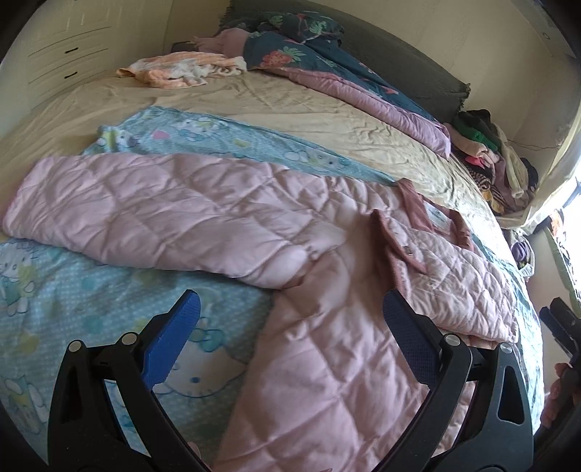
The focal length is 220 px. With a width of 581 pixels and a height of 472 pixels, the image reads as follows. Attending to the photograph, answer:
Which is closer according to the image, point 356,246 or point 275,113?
point 356,246

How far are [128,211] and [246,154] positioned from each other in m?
0.22

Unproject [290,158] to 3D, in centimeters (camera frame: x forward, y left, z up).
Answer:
(39.3, -0.1, 13.2)

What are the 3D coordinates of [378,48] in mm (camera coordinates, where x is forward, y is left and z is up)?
(1197, -687, 1411)

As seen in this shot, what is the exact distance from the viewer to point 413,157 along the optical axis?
72.0 cm

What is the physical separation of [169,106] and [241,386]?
549 mm

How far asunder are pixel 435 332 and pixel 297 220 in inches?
7.47

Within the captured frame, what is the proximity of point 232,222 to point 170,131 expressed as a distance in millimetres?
272

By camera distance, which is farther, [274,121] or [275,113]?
[275,113]

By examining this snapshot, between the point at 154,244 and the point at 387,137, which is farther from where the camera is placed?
the point at 387,137

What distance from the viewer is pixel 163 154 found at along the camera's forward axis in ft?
0.88

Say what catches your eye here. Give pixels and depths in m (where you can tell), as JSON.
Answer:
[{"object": "light blue cartoon-print sheet", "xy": [72, 308]}, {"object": "pale pink quilted jacket", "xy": [326, 363], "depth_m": 0.154}]

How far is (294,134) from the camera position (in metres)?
0.47

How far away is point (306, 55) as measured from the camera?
0.83 m

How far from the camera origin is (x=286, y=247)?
0.689 ft

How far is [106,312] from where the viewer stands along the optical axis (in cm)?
14.1

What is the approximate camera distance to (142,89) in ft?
1.51

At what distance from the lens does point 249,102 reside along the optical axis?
548mm
